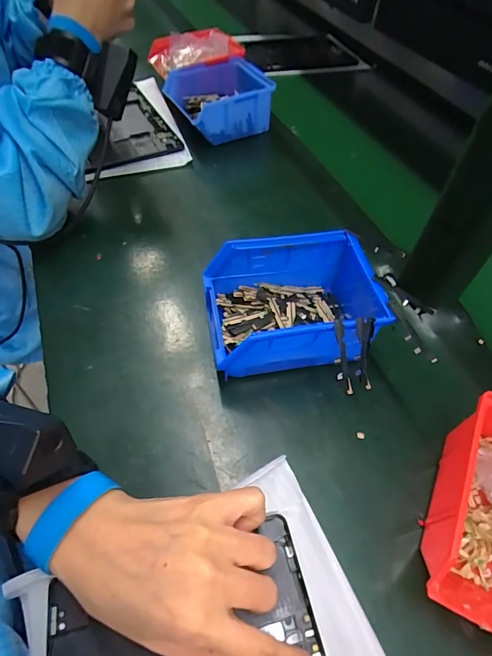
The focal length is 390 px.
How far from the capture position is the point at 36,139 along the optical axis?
0.377 metres

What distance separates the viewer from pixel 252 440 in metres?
0.309

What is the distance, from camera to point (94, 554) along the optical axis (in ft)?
0.687

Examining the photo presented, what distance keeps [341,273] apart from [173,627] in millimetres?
300

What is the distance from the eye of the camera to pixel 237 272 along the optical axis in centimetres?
35.7

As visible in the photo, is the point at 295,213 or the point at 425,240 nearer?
the point at 425,240

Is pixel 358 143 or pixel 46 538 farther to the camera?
pixel 358 143

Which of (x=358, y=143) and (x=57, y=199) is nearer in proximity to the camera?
(x=57, y=199)

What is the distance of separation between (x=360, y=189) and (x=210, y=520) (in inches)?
47.89

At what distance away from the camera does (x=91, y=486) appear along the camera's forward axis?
234 mm

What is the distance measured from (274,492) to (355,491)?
6.1 centimetres

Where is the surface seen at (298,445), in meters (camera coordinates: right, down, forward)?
(0.042, 0.093, 0.308)

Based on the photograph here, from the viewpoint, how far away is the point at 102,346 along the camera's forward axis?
35.5 centimetres

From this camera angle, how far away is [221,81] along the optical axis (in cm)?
59.7

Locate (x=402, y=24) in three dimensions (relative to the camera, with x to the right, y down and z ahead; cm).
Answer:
(34.4, -66.5, 85.0)

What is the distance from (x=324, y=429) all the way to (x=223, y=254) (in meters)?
0.173

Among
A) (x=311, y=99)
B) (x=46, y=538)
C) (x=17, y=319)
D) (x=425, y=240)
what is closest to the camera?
(x=46, y=538)

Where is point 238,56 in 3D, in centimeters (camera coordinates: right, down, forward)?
(-1.1, -41.8, 59.8)

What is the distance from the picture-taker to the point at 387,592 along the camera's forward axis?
25.2cm

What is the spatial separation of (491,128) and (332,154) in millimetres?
862

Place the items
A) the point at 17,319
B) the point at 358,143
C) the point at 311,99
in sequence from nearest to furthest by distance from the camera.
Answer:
the point at 17,319, the point at 311,99, the point at 358,143

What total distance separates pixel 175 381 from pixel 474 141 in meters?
0.296

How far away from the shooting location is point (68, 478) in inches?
9.35
